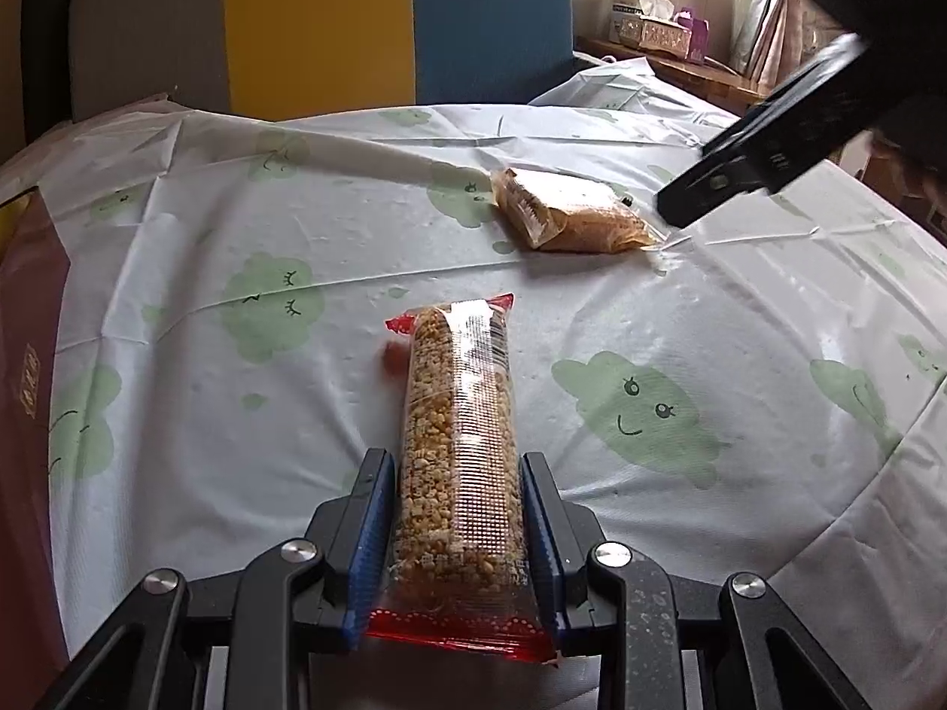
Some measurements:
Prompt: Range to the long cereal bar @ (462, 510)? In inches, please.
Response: Close to 4 in.

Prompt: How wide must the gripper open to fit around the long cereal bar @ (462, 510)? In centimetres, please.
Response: It measures about 3 cm.

